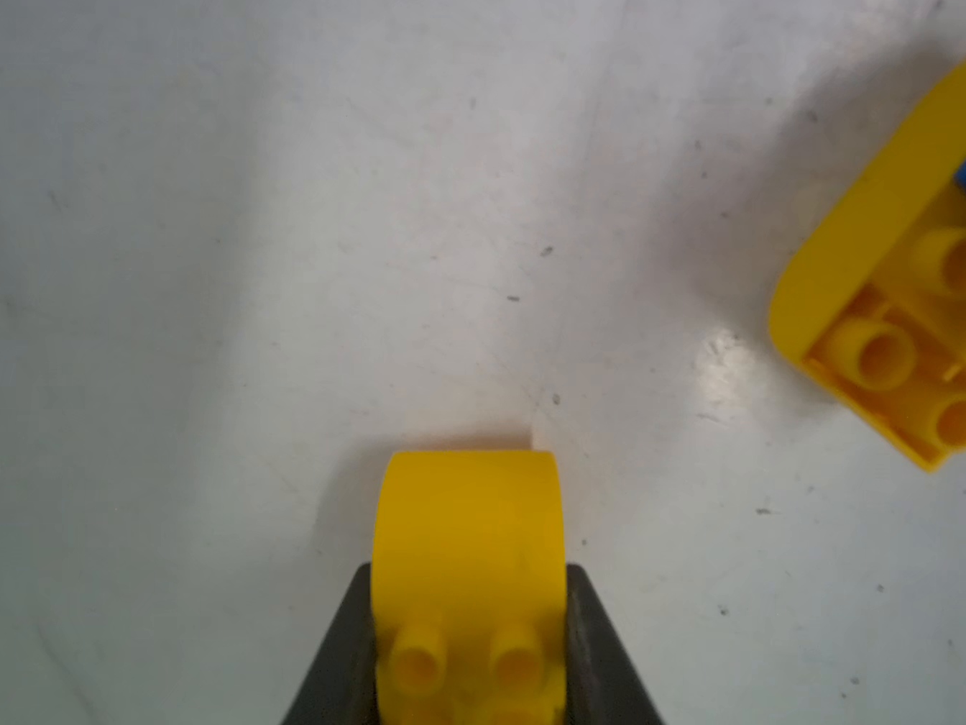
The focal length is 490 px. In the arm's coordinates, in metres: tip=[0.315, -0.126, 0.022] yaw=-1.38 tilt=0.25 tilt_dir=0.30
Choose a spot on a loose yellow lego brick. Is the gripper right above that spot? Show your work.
Loose yellow lego brick: pixel (469, 529)
Going straight down, the gripper lands at: (477, 588)
Gap right in the picture ≈ -0.001 m
Gap up in the picture ≈ 0.025 m
Picture right, in the arm's axes = (cos(yaw), sin(yaw)) = (cos(-1.38), sin(-1.38)) = (0.190, -0.982)
Picture up, in the arm's axes = (-sin(yaw), cos(yaw)) = (0.982, 0.190)
Move = gap right × picture right + gap up × picture up = -0.001 × (0.190, -0.982) + 0.025 × (0.982, 0.190) = (0.024, 0.006) m
Target = tip + move = (0.315, -0.126) + (0.024, 0.006) = (0.339, -0.120) m
Length of the move = √(0.024² + 0.006²) = 0.025 m
Lined up (within 0.02 m)? 0.025 ≥ 0.02, so no
